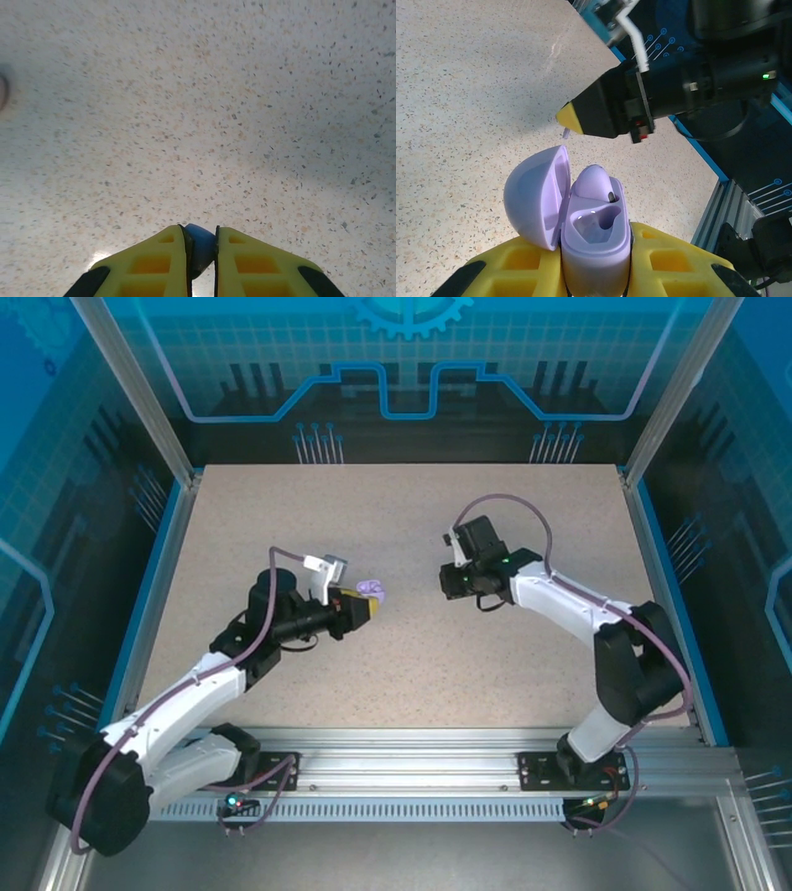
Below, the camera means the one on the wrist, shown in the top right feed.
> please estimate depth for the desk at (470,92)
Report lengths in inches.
About 13.7 in from the camera.
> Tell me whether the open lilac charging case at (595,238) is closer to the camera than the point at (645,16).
Yes
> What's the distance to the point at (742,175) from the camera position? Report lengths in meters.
0.686 m or so.
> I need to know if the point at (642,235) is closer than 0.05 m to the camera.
No
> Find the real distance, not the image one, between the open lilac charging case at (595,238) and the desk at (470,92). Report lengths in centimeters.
About 34.6 cm.
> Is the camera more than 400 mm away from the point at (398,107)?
No
